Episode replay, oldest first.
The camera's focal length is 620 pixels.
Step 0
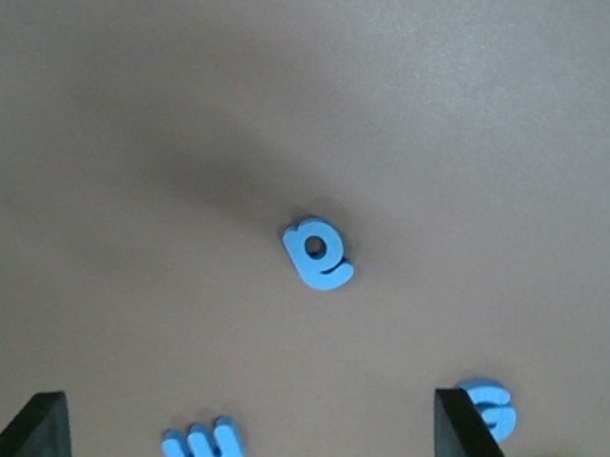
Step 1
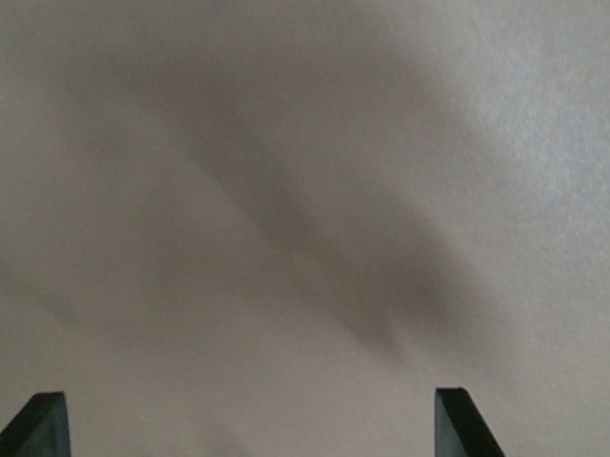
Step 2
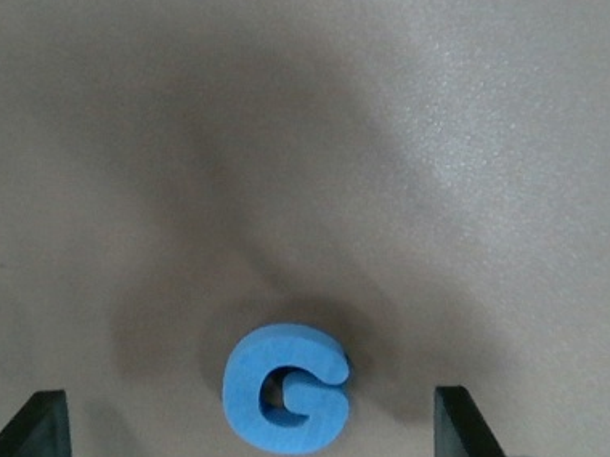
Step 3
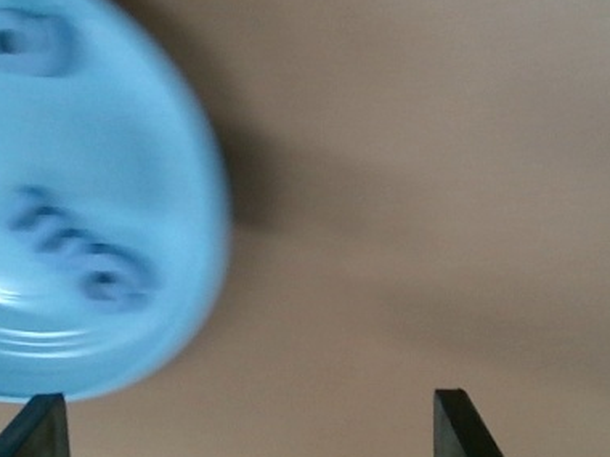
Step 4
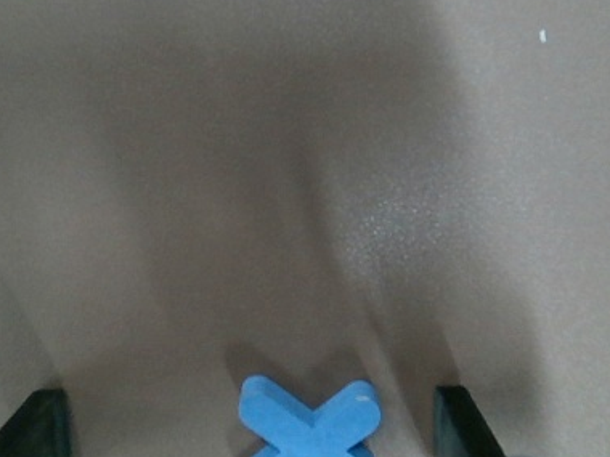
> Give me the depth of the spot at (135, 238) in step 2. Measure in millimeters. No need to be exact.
~149 millimetres
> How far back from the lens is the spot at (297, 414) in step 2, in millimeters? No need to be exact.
~156 millimetres
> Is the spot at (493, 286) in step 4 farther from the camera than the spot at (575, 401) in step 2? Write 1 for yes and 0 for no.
0
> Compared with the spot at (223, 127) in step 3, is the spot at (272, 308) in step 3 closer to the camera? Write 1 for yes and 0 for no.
0
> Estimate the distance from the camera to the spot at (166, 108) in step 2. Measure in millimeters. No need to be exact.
~141 millimetres
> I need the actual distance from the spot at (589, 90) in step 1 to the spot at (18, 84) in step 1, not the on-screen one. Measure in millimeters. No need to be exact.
~165 millimetres
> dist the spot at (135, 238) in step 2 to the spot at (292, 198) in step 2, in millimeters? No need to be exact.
~39 millimetres
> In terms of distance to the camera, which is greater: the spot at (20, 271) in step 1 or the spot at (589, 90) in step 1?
the spot at (20, 271) in step 1
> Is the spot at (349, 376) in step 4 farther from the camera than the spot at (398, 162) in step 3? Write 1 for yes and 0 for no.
0
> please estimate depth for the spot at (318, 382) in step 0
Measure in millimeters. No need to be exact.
~307 millimetres
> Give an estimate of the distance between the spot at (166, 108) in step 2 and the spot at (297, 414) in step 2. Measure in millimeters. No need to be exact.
~80 millimetres
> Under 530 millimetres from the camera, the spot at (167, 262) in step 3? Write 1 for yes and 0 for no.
1
